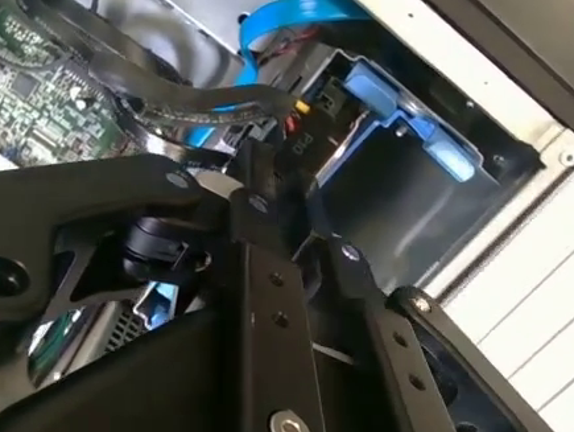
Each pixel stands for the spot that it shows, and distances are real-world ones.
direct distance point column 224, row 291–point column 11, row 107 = 25.4 centimeters
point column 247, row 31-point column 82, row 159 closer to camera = Point column 247, row 31
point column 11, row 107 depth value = 28.7 centimeters
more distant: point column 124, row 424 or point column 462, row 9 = Point column 462, row 9
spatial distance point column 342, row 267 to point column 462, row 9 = 7.6 centimeters
